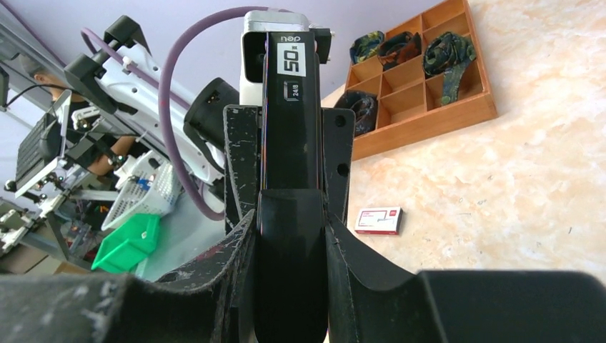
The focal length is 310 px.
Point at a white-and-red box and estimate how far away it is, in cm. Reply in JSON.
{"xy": [379, 219], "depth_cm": 45.1}
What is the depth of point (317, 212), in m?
0.120
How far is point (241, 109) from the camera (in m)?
0.194
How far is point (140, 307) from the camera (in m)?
0.037
